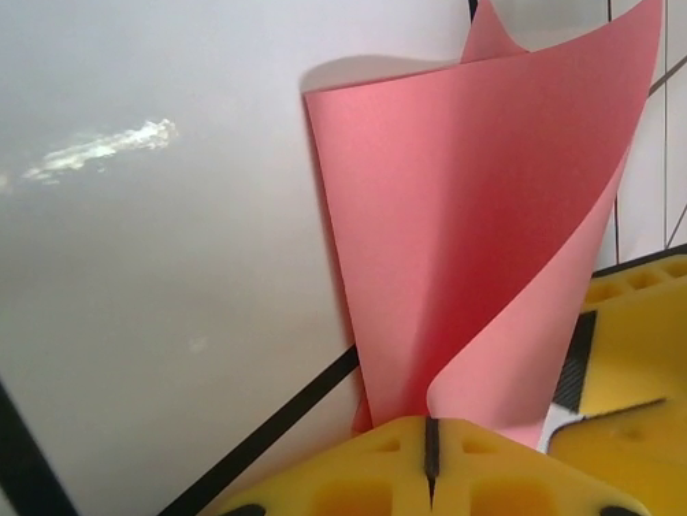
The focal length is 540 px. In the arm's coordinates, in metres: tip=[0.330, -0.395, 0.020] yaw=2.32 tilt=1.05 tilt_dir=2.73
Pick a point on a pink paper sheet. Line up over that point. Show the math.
Pink paper sheet: at (471, 173)
Spot straight below the gripper: (384, 431)
Offset right in the image ≈ 0.019 m
Offset up in the image ≈ 0.047 m
Image right, in the arm's axes = (cos(yaw), sin(yaw)) = (cos(2.32), sin(2.32)) = (-0.681, 0.732)
Image up, in the arm's axes = (-sin(yaw), cos(yaw)) = (-0.732, -0.681)
Move = offset right × image right + offset up × image up = 0.019 × (-0.681, 0.732) + 0.047 × (-0.732, -0.681) = (-0.047, -0.018) m
New position = tip + move = (0.330, -0.395) + (-0.047, -0.018) = (0.283, -0.413) m
Length of the move = √((-0.047)² + (-0.018)²) = 0.050 m
Already lined up (within 0.02 m)? 0.050 ≥ 0.02, so no
